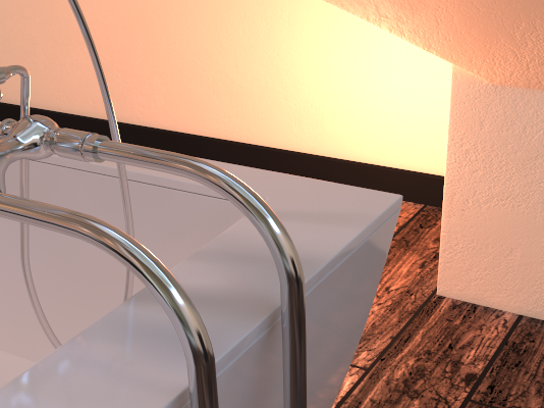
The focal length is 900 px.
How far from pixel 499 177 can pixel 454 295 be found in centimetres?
35

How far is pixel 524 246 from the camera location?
6.90 ft

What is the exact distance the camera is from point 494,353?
204 centimetres

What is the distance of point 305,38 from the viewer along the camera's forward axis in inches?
109

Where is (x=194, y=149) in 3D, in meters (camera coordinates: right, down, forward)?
(-0.27, -0.19, 3.14)

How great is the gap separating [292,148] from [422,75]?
522 millimetres

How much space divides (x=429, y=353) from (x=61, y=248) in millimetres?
972

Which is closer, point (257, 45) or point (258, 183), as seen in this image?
point (258, 183)

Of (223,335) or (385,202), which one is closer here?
(223,335)

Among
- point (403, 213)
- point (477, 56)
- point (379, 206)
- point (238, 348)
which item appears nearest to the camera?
point (238, 348)

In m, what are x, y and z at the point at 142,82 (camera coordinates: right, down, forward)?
(-0.46, -0.43, 3.16)

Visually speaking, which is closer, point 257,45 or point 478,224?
point 478,224

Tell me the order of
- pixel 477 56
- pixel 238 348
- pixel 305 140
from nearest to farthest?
pixel 238 348 < pixel 477 56 < pixel 305 140

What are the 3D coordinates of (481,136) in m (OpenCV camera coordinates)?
(0.46, -0.15, 2.04)

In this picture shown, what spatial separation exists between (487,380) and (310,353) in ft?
3.21

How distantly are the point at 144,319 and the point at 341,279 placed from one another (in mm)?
272

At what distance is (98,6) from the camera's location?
3122mm

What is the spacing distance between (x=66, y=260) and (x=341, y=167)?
5.21 ft

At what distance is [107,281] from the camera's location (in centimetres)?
136

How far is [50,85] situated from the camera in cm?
339

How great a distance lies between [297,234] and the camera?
106 centimetres

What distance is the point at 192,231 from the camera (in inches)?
48.8

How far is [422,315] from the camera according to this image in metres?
2.19
